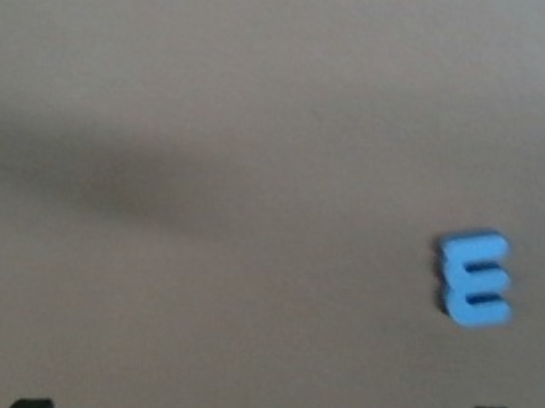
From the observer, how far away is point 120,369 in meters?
0.312

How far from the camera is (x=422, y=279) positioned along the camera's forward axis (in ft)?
0.997

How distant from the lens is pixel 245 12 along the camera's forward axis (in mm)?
267

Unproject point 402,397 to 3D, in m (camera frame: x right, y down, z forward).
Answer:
(0.054, 0.079, 0.321)

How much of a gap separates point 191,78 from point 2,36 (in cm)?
6.6

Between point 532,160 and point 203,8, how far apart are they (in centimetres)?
13.5

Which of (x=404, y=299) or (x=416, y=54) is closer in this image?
(x=416, y=54)

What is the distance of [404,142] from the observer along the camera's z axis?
0.285m

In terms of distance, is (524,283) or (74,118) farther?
(524,283)

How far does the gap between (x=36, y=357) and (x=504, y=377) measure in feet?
0.619

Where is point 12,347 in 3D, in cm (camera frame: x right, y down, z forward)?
(-10.0, 5.5, 30.7)

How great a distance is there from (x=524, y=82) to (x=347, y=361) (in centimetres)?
13.0

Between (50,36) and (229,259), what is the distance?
104 mm

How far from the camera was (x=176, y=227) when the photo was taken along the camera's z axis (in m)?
0.293

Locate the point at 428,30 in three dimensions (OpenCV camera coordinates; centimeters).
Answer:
(5.6, -6.2, 27.1)

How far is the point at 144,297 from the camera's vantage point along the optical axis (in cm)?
30.2

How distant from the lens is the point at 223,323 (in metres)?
0.307

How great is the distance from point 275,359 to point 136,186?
0.090 metres

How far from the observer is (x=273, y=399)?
0.319 meters

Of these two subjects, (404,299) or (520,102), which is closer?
(520,102)

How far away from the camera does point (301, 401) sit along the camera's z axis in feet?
1.051
